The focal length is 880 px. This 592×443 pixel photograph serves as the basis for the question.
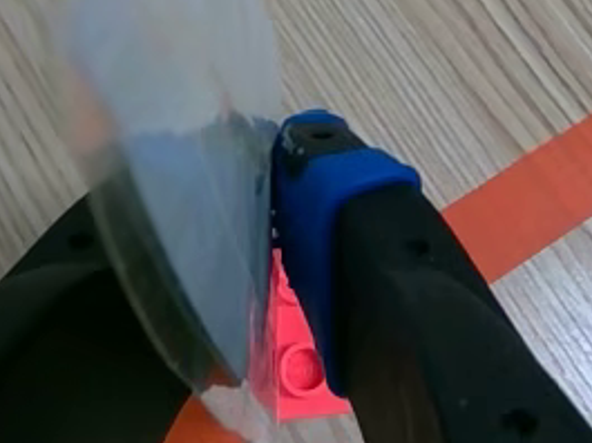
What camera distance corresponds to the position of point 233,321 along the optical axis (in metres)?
0.11

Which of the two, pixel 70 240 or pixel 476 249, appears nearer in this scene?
pixel 70 240

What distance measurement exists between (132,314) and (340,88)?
122 mm

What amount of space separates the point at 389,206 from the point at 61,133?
0.417 feet

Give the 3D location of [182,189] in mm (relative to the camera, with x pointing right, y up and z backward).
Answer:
(-13, 4, -104)

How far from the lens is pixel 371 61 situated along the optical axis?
213mm

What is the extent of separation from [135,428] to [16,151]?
0.12 meters

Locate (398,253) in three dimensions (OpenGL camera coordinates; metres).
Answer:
(0.011, -0.003, -0.095)

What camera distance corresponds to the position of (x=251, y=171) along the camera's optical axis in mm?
120

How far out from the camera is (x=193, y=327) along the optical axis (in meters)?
0.11

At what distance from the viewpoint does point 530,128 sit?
0.21m

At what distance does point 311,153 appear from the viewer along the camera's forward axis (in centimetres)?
11.5

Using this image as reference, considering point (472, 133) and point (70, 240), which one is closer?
point (70, 240)

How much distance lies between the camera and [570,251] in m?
0.20

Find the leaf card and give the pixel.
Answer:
[166, 39]

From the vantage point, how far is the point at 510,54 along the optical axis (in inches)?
8.37

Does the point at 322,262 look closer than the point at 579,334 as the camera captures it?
Yes
